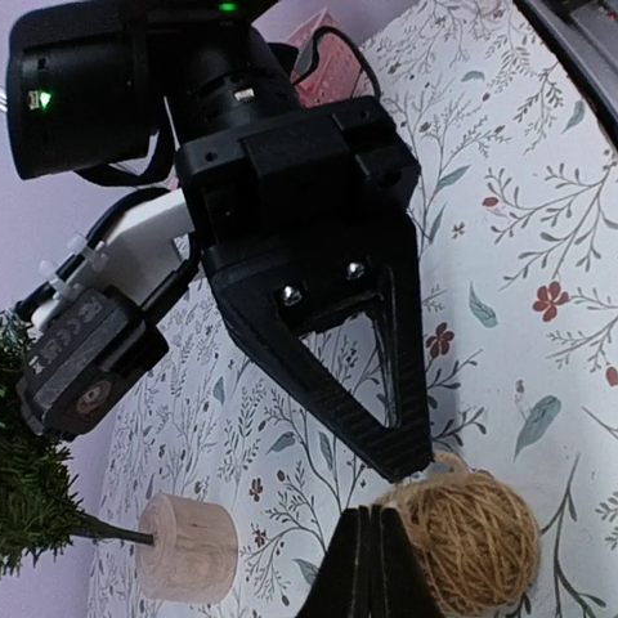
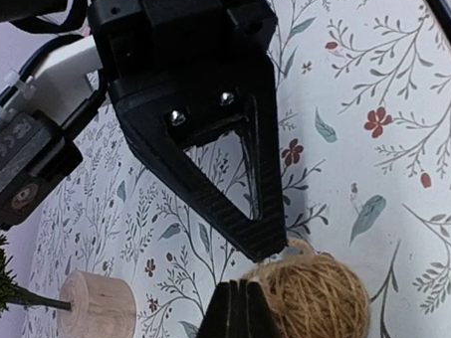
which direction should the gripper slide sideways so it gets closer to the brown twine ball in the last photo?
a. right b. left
a
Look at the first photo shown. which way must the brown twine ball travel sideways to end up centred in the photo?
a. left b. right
a
